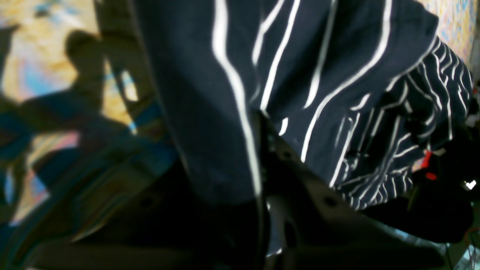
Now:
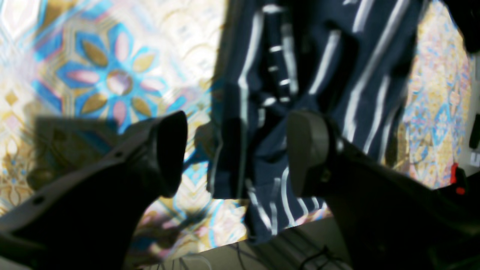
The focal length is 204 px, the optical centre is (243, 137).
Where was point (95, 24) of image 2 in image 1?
out of view
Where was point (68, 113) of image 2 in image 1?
out of view
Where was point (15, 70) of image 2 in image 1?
out of view
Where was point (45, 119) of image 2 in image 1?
out of view
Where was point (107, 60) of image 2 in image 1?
out of view
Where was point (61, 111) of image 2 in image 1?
out of view
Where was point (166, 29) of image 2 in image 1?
out of view
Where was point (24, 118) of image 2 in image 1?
out of view
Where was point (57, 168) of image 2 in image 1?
out of view
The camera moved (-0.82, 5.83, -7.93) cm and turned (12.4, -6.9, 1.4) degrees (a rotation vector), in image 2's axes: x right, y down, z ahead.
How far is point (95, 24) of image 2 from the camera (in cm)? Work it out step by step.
Match in image 1: out of view, so can't triangulate
Depth by eye ≈ 13.2 cm
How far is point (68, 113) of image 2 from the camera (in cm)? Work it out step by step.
Match in image 1: out of view, so can't triangulate
Depth by eye ≈ 13.3 cm
